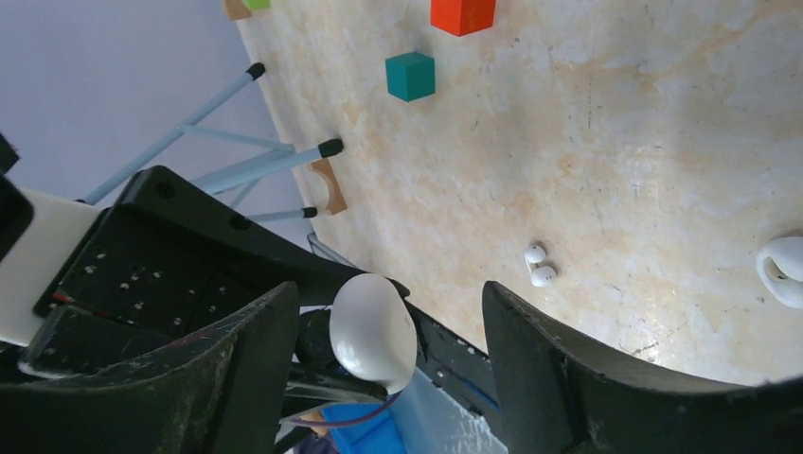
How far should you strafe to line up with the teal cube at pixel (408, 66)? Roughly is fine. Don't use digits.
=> right: one centimetre
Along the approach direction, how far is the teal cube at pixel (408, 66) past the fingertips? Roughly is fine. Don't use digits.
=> eighteen centimetres
